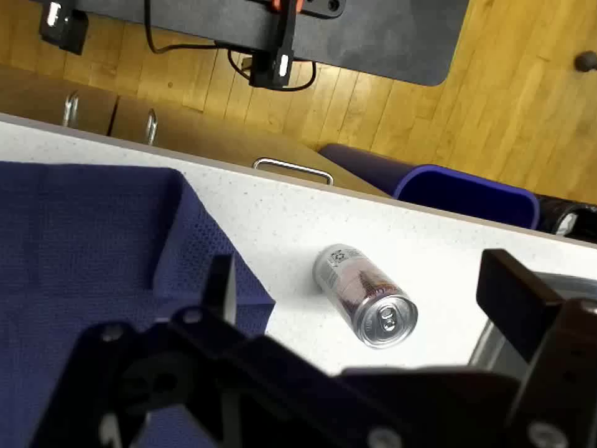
i need the depth for the surface at (197, 214)
A) 38 cm
B) 23 cm
A
Give the depth of the surface at (518, 66) relative to the camera.
A) 149 cm
B) 298 cm
A
In this picture, how far from the camera is the surface at (393, 67)?
A) 30 cm
B) 51 cm
B
What's the depth of the surface at (407, 149) in this frame?
A) 145 cm
B) 245 cm
C) 86 cm
A
what is distance of the surface at (48, 183) to the camera
A) 20 cm
B) 35 cm
B
